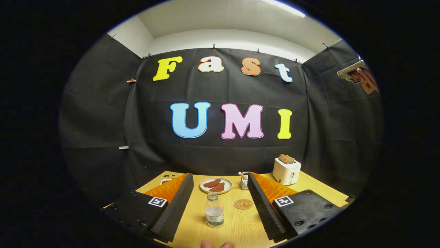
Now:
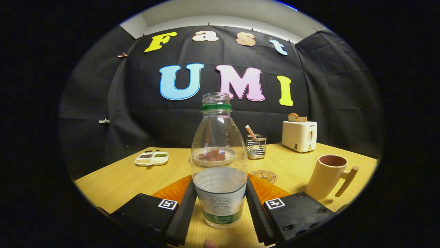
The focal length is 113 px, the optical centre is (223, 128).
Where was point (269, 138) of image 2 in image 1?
[264, 169]
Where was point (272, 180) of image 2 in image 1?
[246, 210]
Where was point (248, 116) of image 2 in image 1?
[247, 151]
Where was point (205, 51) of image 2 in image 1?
[211, 85]
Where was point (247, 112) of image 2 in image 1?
[247, 148]
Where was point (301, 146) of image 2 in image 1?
[283, 181]
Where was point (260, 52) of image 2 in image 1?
[264, 83]
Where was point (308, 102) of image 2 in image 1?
[307, 132]
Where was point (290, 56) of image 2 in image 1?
[295, 82]
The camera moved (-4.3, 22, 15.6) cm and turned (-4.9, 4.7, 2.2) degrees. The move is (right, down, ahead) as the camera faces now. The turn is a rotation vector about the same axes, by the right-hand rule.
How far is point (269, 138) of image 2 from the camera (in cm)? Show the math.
In image 1: (264, 169)
Lens distortion: too large to triangulate
Estimated depth ≈ 78.2 cm
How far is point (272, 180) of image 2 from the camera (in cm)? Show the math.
In image 1: (246, 210)
Lens distortion: too large to triangulate
Estimated depth ≈ 24.7 cm
